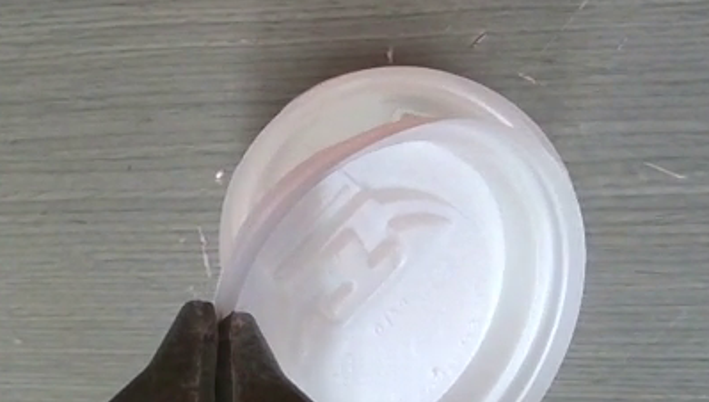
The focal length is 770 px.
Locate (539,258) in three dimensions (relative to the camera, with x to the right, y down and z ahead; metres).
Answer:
(0.042, 0.014, 0.187)

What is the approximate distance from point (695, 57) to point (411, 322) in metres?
0.118

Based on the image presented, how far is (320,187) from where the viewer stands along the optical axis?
0.156 m

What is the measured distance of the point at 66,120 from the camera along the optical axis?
232mm

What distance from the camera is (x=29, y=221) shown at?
0.238 meters

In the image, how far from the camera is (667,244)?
0.242 meters

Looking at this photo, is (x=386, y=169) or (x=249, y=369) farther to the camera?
(x=386, y=169)

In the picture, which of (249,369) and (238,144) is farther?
(238,144)

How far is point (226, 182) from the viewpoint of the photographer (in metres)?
0.237

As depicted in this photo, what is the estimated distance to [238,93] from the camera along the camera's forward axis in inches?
9.10

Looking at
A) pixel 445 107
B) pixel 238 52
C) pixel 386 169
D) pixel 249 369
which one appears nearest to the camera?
pixel 249 369

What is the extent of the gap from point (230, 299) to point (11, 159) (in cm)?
12.8

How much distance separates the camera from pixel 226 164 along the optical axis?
9.28 inches

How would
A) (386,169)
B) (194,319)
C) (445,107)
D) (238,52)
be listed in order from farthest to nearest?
(238,52), (445,107), (386,169), (194,319)

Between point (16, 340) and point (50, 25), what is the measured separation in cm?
10.6

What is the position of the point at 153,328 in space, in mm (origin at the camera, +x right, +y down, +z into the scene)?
(-67, 42, 247)

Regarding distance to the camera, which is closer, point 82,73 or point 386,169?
point 386,169

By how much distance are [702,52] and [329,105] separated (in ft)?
0.352

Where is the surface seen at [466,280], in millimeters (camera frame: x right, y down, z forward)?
(25, 18, 183)

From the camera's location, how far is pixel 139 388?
97mm

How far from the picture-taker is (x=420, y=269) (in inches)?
6.94

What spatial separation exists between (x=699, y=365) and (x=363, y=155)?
150mm

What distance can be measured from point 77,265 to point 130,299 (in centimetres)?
2.1
